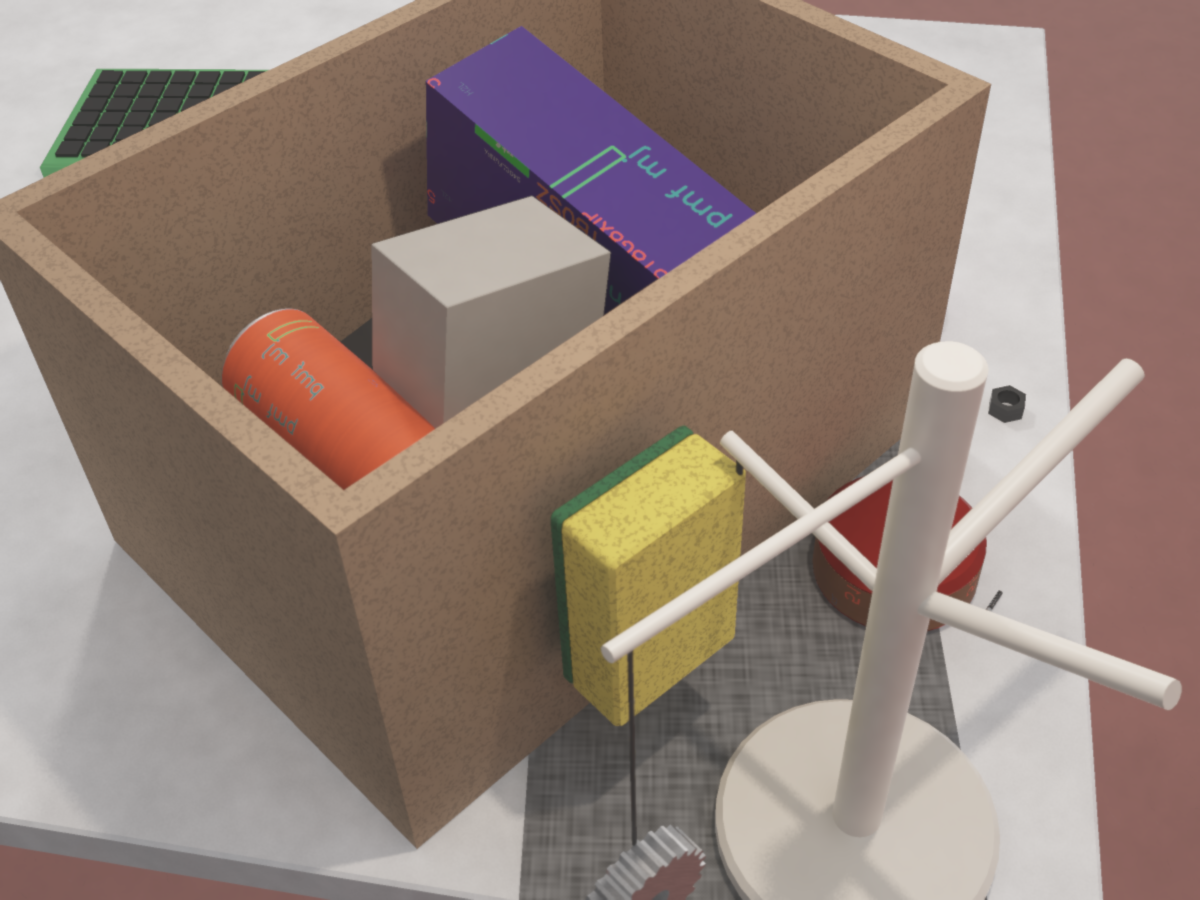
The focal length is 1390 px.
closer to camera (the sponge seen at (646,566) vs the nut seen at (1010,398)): the sponge
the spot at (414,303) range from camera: 57cm
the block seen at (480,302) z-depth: 56cm
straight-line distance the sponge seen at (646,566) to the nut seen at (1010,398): 36cm
